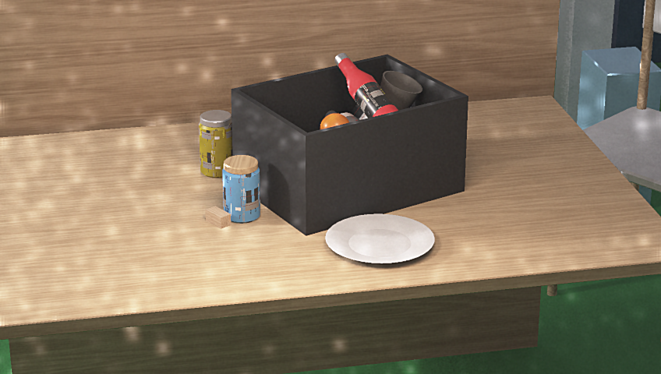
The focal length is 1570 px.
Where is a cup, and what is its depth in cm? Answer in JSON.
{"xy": [400, 89], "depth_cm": 334.1}
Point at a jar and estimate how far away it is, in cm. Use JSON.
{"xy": [242, 188], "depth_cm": 319.9}
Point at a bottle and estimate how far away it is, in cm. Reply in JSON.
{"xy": [364, 89], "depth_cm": 329.1}
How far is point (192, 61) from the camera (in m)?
3.68
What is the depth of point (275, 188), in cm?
325.4
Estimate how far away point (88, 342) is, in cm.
393.1
